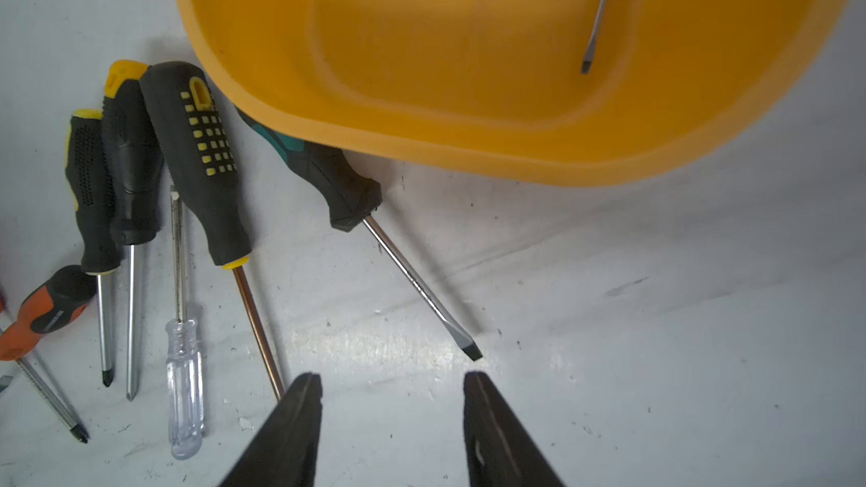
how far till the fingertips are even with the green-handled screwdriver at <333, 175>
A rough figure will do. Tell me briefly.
Close to 68 millimetres.
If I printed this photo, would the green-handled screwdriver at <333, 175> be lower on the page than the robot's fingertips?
No.
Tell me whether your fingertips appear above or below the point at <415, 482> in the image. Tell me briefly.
In the image, the fingertips are above the point at <415, 482>.
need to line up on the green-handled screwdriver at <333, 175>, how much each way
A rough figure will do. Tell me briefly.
26 millimetres left and 31 millimetres up in the tool frame.
